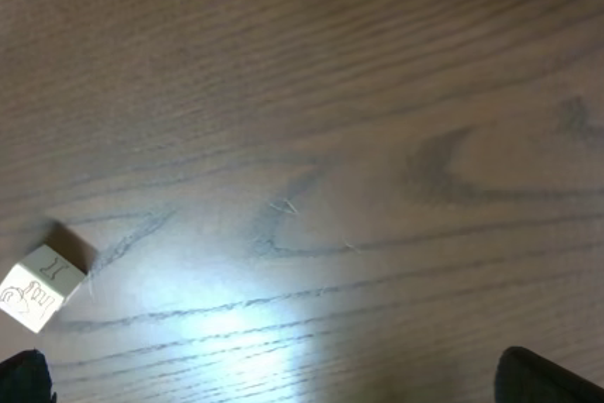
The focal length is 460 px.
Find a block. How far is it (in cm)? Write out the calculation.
Position in the image: (42, 279)
Endpoints: (14, 317), (60, 257)
Size in pixels = sqrt((60 - 14)^2 + (317 - 257)^2) = 76 px
True size ≈ 3.9 cm
Depth = focal length * true size / size in pixels = 460 * 3.9 / 76 = 23.6 cm
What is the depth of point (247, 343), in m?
0.273
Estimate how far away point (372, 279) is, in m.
0.258
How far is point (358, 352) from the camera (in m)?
0.271
